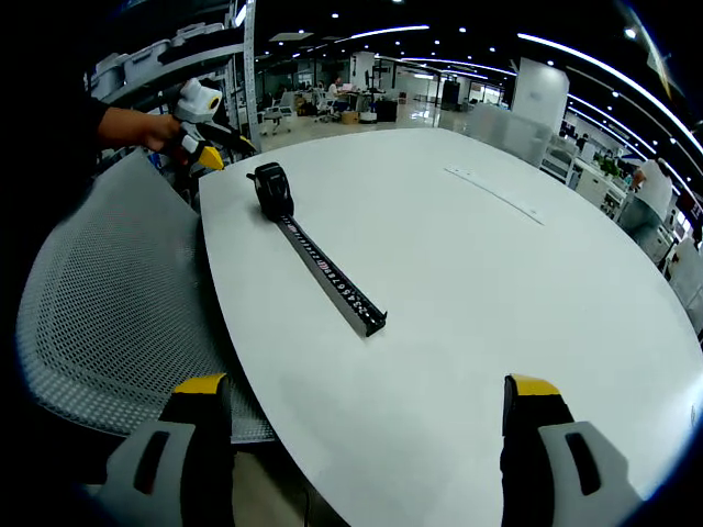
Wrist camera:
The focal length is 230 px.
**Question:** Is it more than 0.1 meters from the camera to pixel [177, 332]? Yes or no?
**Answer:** yes

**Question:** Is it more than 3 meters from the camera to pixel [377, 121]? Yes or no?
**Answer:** yes

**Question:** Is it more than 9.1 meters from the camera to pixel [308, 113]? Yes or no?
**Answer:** no

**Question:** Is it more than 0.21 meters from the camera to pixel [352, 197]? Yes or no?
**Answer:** yes

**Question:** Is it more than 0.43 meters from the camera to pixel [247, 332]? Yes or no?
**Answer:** no

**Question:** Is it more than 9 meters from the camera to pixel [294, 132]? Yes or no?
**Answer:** no

